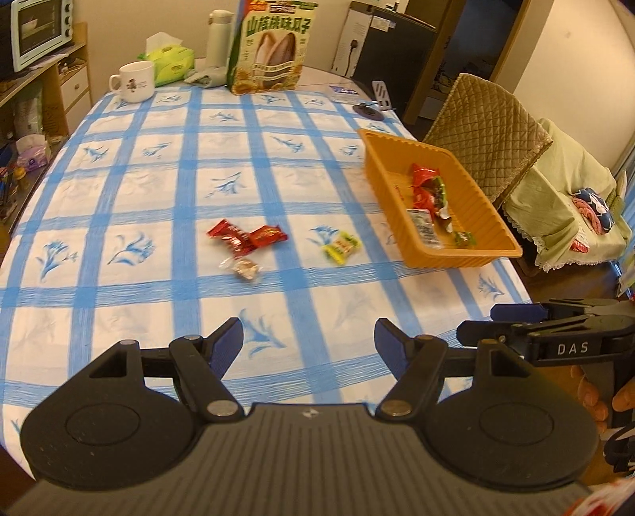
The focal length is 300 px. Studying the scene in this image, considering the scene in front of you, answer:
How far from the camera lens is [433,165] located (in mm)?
534

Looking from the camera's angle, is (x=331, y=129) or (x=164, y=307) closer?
(x=164, y=307)

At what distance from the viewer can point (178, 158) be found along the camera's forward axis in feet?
1.390

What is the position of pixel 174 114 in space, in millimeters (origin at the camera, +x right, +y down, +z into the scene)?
(-274, -277, 509)

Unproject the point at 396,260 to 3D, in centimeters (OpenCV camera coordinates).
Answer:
(11.6, 1.3, 38.4)

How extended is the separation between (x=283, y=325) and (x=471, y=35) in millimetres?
4357

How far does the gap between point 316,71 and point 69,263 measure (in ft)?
3.030

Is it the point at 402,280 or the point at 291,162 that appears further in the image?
the point at 291,162

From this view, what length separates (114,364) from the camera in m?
0.074

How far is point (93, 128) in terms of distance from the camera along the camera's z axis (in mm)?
437

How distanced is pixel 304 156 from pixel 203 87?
36.8 centimetres

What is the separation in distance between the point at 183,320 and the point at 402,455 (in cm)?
26.5

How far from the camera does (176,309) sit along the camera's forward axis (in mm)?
271

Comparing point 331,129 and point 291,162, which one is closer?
point 291,162

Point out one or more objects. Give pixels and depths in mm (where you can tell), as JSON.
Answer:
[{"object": "tall green sunflower-seed bag", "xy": [273, 48], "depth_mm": 568}, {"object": "white mug", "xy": [134, 81], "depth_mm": 479}, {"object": "green tissue pack", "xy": [172, 64], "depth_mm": 581}, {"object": "yellow-green wrapped sweet", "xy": [341, 245], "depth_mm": 364}, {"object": "small clear-wrapped brown candy", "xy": [244, 268]}]

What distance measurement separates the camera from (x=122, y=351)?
0.259ft

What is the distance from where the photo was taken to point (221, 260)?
0.322 m

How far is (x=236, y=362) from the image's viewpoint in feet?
0.833
